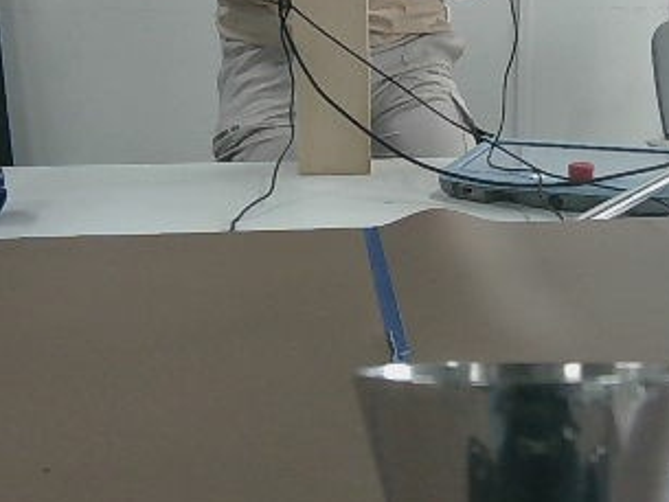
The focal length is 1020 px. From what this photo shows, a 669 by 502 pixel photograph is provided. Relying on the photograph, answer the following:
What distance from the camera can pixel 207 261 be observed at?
2.146ft

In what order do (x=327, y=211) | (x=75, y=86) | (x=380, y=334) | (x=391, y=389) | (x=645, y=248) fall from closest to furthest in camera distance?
(x=391, y=389), (x=380, y=334), (x=645, y=248), (x=327, y=211), (x=75, y=86)

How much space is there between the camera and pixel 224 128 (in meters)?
1.642

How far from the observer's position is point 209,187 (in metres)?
1.280

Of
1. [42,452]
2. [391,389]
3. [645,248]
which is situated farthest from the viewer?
[645,248]

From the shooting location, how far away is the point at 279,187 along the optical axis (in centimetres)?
127.1

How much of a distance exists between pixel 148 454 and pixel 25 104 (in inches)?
89.84

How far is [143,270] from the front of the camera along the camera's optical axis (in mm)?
639

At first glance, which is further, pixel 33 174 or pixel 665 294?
pixel 33 174

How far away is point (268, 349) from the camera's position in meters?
0.515

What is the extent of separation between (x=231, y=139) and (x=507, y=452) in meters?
1.508

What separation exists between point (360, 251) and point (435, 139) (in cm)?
96.0

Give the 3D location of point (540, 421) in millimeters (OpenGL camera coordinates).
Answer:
(30, -25, -149)

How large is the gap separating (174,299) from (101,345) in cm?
6.8

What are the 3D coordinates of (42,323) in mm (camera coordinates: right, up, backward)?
(-152, -38, -559)

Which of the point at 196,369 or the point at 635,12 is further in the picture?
the point at 635,12

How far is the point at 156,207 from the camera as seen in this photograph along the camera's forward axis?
1193 mm

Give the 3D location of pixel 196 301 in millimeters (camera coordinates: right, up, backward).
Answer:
(-76, -28, -585)

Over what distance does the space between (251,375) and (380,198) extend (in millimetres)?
730

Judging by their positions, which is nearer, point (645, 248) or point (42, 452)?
point (42, 452)

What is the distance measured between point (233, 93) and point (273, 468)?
1332 millimetres

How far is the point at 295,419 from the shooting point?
44.1 cm

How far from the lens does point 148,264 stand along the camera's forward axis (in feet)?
2.142
